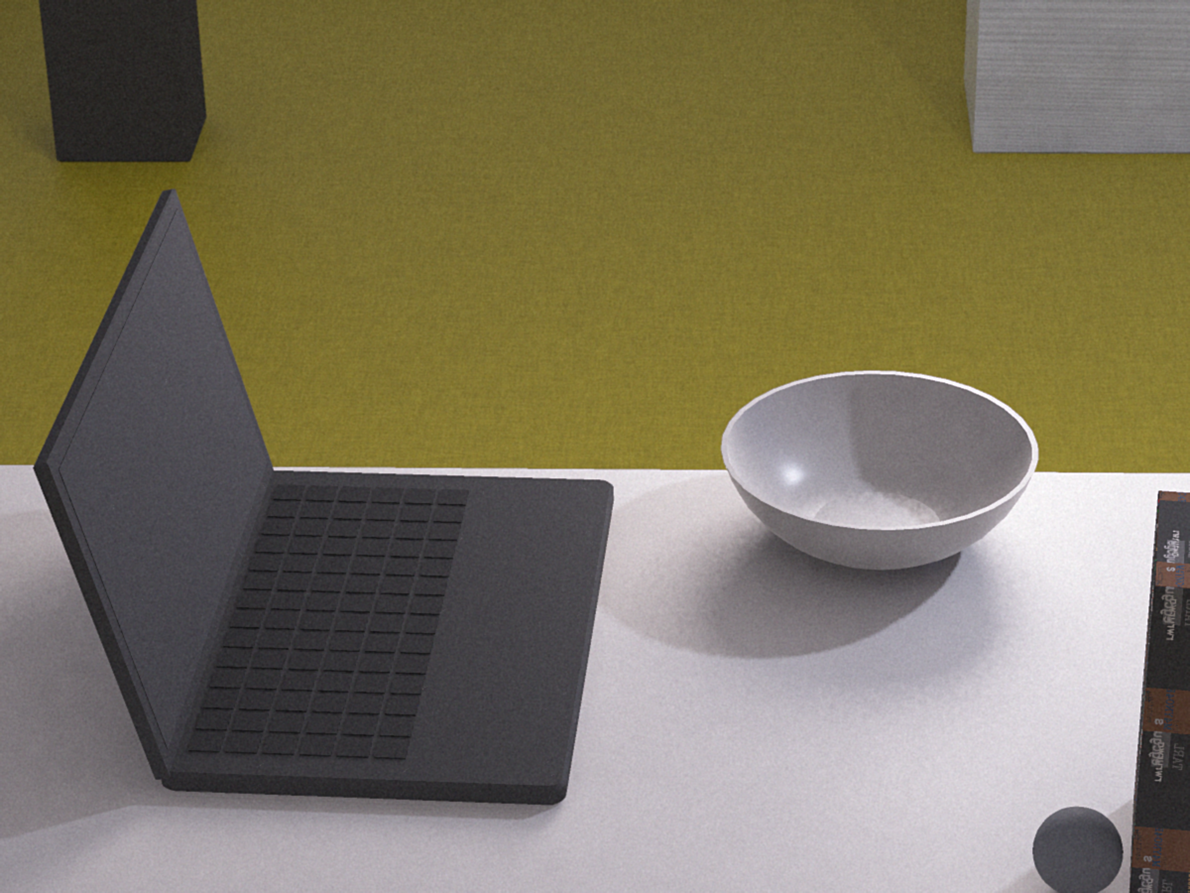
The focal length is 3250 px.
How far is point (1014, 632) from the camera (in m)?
1.75
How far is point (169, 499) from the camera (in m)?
1.70
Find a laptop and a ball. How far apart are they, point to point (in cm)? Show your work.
Laptop: pixel (309, 578), depth ≈ 178.4 cm
Ball: pixel (1077, 850), depth ≈ 152.4 cm
Gap across the image ≈ 40.0 cm
Depth gap = 178.4 − 152.4 = 26.0 cm
Total distance = √(gap across the image² + depth gap²) = √(40.0² + 26.0²) = 47.7 cm
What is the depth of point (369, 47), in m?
4.13
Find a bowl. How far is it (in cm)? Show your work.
Pixel: (879, 465)
Edge pixels: (727, 470), (1033, 470)
Size in the image = 1033 − 727 = 306 px
True size ≈ 17.0 cm
Distance = focal length × true size ÷ size in the image = 3250 × 17.0 ÷ 306 = 180.6 cm
